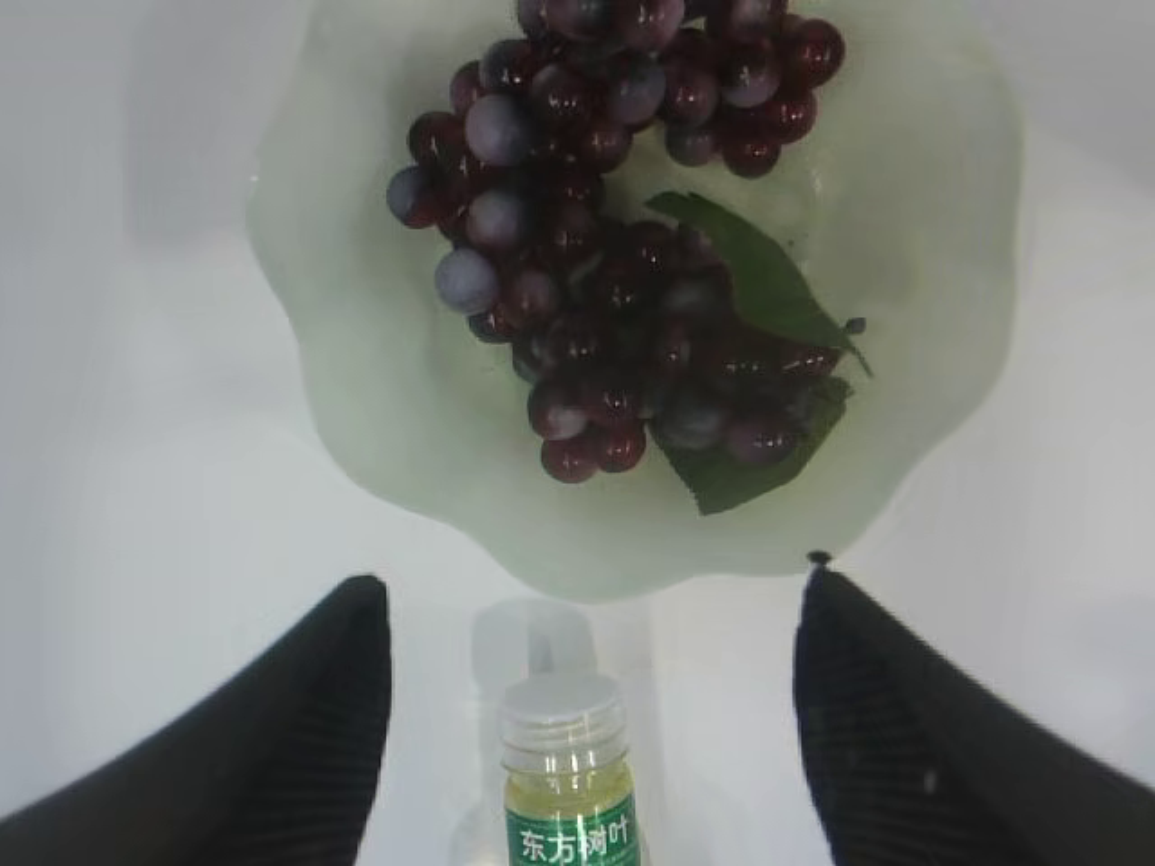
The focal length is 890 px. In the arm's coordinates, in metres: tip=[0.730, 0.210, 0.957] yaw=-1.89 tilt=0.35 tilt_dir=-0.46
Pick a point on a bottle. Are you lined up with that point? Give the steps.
Bottle: at (571, 816)
Spot straight below the gripper: (560, 495)
Offset right in the picture ≈ 0.004 m
Offset up in the picture ≈ -0.091 m
Picture right, in the arm's axes = (cos(yaw), sin(yaw)) = (cos(-1.89), sin(-1.89)) = (-0.314, -0.949)
Picture up, in the arm's axes = (-sin(yaw), cos(yaw)) = (0.949, -0.314)
Move = offset right · picture right + offset up · picture up = 0.004 · (-0.314, -0.949) + (-0.091) · (0.949, -0.314) = (-0.088, 0.025) m
Target = tip + move = (0.730, 0.210) + (-0.088, 0.025) = (0.642, 0.235) m
Distance to move = √((-0.088)² + 0.025²) = 0.091 m
Lined up (within 0.02 m)? 0.091 ≥ 0.02, so no
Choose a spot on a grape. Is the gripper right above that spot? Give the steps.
Grape: at (466, 278)
Spot straight below the gripper: (560, 495)
Offset right in the picture ≈ -0.027 m
Offset up in the picture ≈ 0.063 m
Picture right, in the arm's axes = (cos(yaw), sin(yaw)) = (cos(-1.89), sin(-1.89)) = (-0.314, -0.949)
Picture up, in the arm's axes = (-sin(yaw), cos(yaw)) = (0.949, -0.314)
Move = offset right · picture right + offset up · picture up = -0.027 · (-0.314, -0.949) + 0.063 · (0.949, -0.314) = (0.068, 0.006) m
Target = tip + move = (0.730, 0.210) + (0.068, 0.006) = (0.798, 0.216) m
Distance to move = √(0.068² + 0.006²) = 0.068 m
Lined up (within 0.02 m)? 0.068 ≥ 0.02, so no
